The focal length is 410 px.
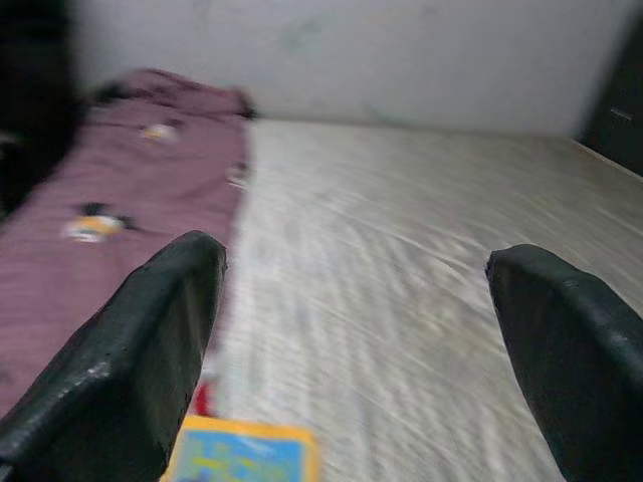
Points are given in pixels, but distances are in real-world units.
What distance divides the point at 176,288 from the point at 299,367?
1.692 feet

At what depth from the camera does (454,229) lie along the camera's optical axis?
3.010ft

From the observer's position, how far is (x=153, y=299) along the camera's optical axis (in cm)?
6.7

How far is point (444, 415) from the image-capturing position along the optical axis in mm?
517

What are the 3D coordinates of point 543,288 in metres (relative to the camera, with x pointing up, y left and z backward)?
(-0.010, -0.043, -0.079)

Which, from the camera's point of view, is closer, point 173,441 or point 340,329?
point 173,441

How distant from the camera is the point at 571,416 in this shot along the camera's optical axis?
0.071m

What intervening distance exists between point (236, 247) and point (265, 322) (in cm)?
20.2

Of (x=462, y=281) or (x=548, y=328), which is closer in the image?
(x=548, y=328)

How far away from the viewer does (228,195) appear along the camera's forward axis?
892mm

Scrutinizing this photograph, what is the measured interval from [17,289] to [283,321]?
1.290 feet

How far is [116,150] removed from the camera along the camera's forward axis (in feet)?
3.229

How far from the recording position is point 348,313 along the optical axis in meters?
0.653

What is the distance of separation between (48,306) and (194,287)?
2.029ft

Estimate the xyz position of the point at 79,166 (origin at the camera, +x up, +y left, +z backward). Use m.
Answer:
(0.159, 0.551, -0.922)

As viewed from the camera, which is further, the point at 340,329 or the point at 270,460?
the point at 340,329

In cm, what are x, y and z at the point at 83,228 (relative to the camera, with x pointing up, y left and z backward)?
(1.5, 43.9, -74.7)

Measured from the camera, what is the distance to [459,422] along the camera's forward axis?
20.13 inches

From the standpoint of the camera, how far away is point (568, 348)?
0.071 m

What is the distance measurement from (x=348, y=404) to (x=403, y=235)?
437 millimetres

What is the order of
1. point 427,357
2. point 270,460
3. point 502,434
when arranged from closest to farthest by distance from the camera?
point 270,460 → point 502,434 → point 427,357

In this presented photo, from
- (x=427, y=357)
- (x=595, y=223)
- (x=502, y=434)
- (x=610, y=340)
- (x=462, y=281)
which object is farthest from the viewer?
(x=595, y=223)

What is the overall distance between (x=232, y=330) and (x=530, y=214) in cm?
81.6
